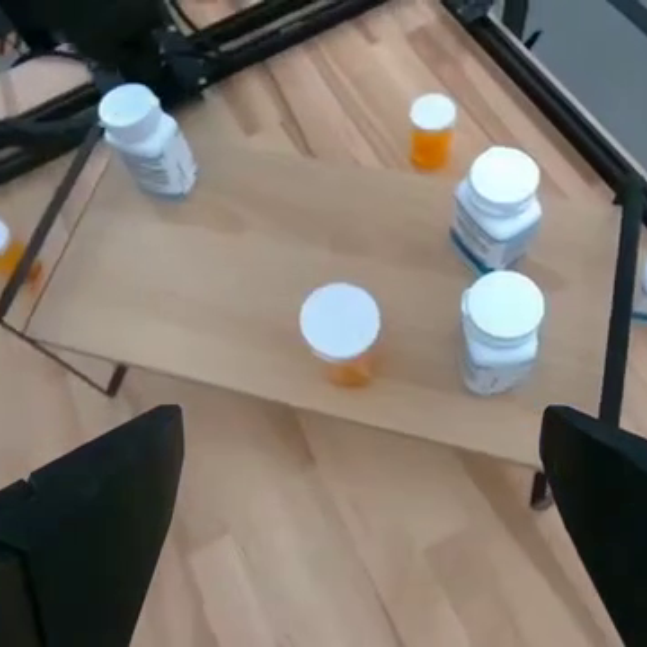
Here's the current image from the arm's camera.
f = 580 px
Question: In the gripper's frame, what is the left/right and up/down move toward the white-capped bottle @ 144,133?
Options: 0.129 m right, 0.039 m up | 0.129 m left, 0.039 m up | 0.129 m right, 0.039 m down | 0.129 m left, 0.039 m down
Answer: 0.129 m left, 0.039 m up

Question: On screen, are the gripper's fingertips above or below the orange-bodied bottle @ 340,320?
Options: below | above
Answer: below

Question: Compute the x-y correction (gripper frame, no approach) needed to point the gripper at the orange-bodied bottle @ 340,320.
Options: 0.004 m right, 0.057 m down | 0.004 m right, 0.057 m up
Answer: 0.004 m right, 0.057 m down

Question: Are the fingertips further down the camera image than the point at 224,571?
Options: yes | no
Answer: no

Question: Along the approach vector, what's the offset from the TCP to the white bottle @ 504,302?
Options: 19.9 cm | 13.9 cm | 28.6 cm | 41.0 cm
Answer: 19.9 cm

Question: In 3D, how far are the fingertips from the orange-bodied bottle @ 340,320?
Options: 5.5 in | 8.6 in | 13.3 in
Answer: 8.6 in

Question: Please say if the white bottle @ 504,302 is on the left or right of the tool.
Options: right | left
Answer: right

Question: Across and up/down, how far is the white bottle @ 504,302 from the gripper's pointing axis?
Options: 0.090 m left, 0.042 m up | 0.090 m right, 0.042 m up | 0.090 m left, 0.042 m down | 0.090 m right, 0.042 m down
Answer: 0.090 m right, 0.042 m down

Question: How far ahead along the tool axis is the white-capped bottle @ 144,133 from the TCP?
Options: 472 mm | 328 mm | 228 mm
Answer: 328 mm

